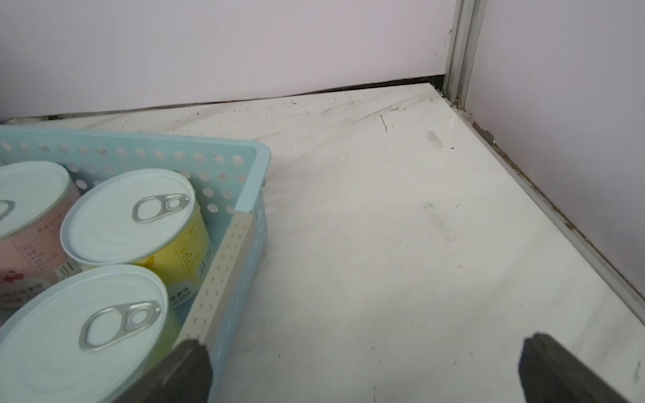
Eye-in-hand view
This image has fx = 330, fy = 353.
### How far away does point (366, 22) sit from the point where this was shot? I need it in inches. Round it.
18

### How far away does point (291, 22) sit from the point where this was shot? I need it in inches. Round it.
17

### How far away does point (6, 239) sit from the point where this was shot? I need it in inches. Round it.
9

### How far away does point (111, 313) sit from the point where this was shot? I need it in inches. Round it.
8

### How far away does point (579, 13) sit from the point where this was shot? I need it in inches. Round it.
11

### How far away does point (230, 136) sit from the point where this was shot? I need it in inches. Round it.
16

